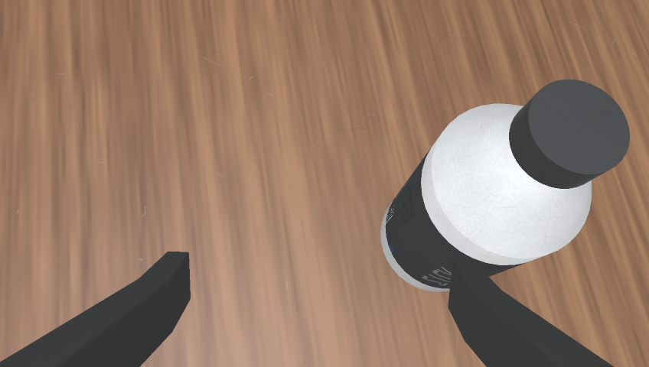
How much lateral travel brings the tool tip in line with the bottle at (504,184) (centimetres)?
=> 5.9 centimetres right.
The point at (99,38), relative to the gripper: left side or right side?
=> Left.
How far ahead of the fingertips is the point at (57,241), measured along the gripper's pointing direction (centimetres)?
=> About 11.4 centimetres.
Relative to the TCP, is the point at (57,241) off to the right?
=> No.
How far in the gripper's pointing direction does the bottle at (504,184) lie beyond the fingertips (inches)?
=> About 0.8 inches.
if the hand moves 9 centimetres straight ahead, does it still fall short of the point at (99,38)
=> Yes.
